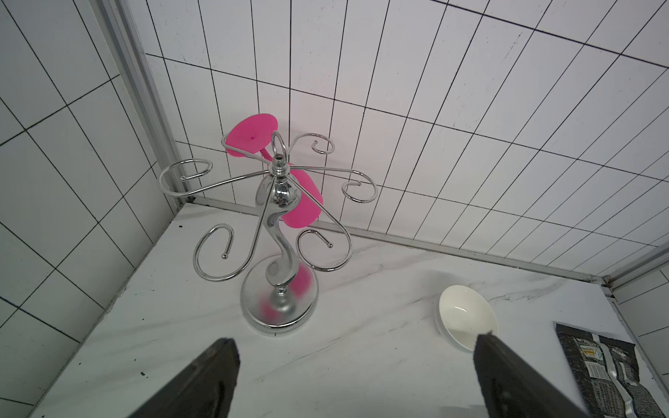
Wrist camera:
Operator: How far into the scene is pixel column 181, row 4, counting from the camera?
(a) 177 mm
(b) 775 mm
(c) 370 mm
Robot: (c) 370 mm
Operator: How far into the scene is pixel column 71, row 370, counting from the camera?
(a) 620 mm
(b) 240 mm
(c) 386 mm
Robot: (c) 386 mm
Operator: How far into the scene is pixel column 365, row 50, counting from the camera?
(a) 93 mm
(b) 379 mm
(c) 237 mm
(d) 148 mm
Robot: (b) 379 mm
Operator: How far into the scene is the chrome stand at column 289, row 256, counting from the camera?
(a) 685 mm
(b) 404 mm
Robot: (b) 404 mm
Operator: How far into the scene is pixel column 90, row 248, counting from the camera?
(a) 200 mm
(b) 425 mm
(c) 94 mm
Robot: (b) 425 mm
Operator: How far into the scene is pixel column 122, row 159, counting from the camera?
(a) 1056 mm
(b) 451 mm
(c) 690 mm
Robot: (b) 451 mm
